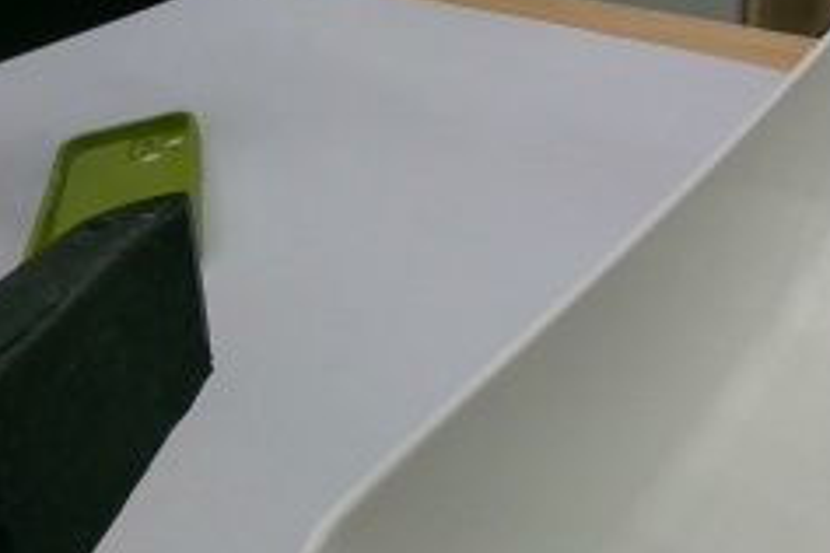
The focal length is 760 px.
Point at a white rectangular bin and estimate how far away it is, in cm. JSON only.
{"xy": [719, 435], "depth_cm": 23.0}
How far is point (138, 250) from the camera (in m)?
0.077
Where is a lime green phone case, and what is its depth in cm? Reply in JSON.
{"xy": [124, 162], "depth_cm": 42.3}
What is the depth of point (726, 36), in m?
0.526
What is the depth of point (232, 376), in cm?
27.8
